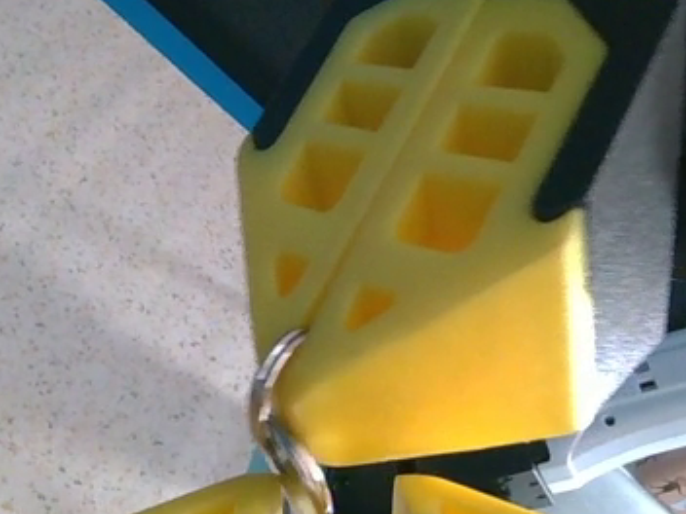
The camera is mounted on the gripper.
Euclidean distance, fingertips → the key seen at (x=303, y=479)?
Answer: 0.9 centimeters
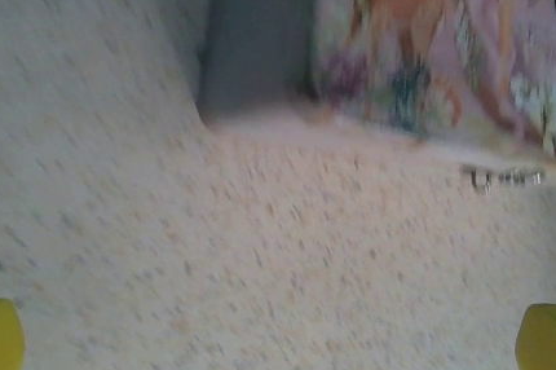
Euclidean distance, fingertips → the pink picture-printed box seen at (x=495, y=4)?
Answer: 16.3 centimeters
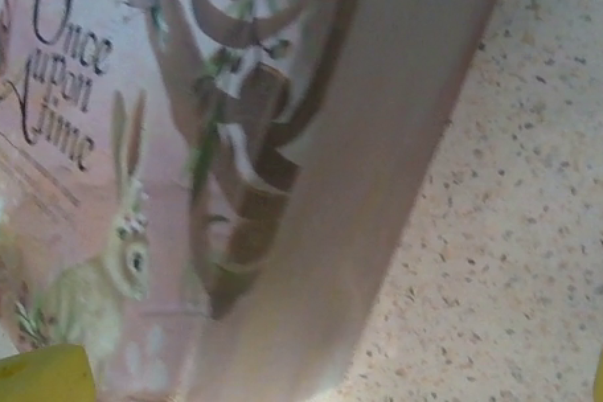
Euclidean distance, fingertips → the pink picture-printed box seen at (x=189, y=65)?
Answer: 7.8 centimeters
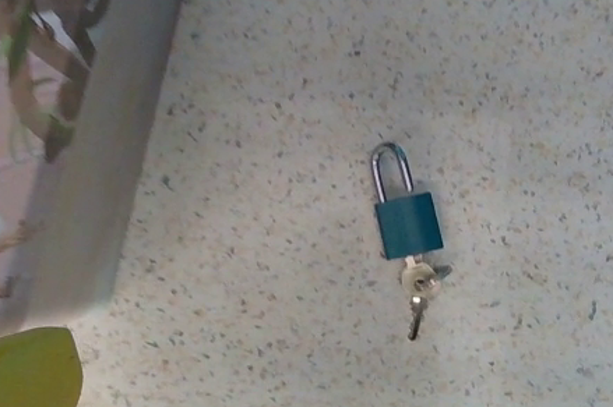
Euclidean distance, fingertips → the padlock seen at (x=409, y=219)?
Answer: 13.8 centimeters
